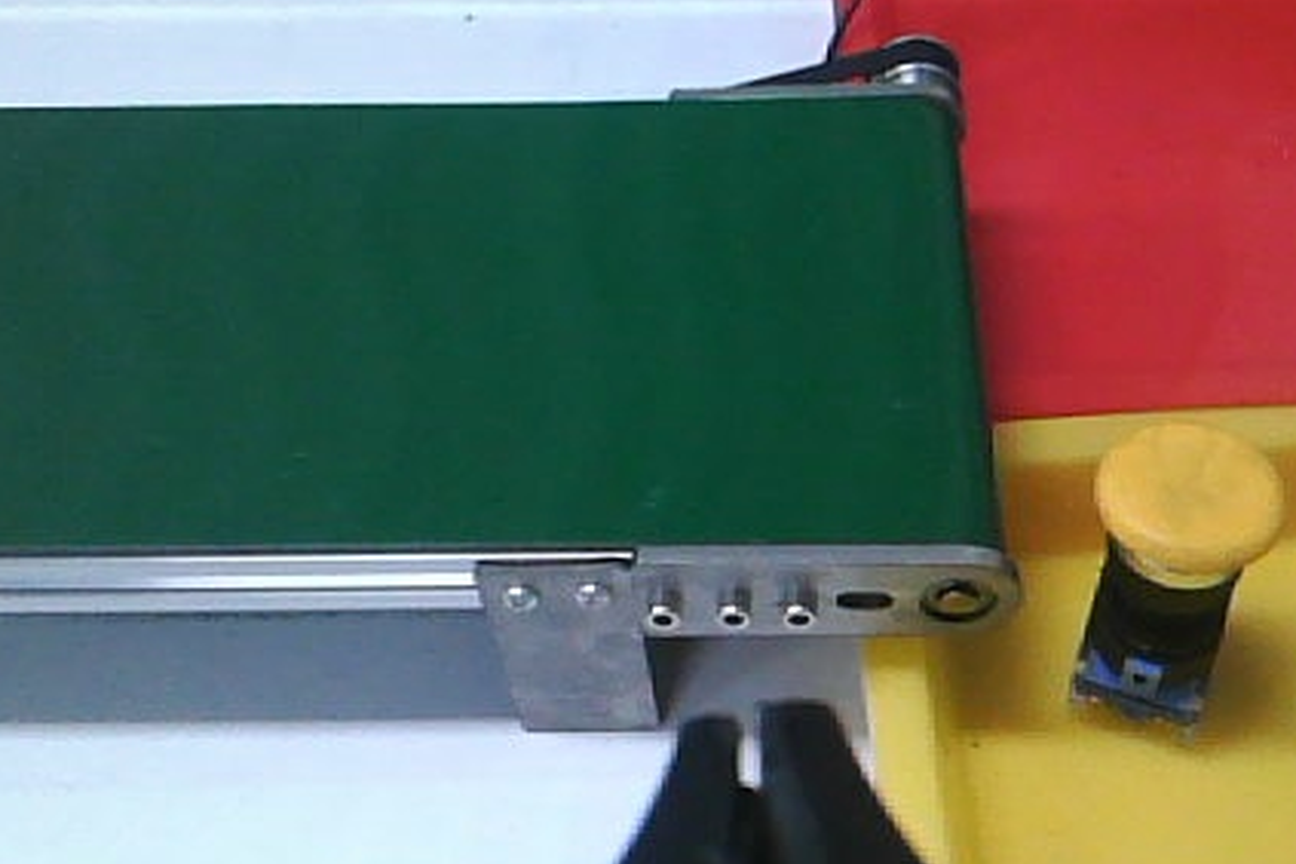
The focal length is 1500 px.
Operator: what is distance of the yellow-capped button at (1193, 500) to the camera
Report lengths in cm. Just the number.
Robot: 30.7
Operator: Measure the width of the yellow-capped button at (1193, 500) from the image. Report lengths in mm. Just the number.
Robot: 36
